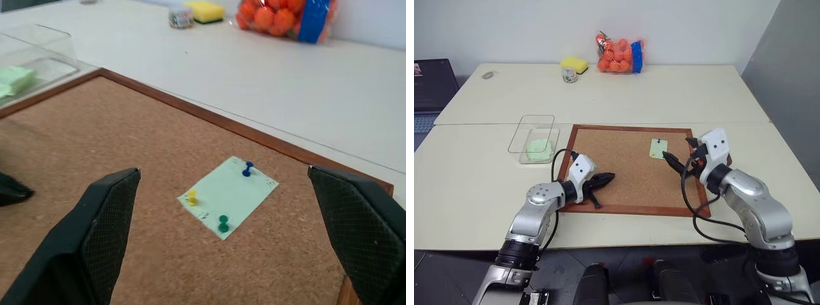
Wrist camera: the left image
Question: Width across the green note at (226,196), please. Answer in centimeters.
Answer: 5 cm

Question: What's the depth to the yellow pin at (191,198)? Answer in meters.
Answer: 0.20 m

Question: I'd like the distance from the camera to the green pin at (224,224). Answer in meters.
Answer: 0.18 m

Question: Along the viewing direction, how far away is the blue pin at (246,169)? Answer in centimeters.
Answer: 22 cm

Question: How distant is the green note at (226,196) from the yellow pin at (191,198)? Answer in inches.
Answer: 1 in

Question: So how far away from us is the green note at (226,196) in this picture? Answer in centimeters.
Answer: 20 cm

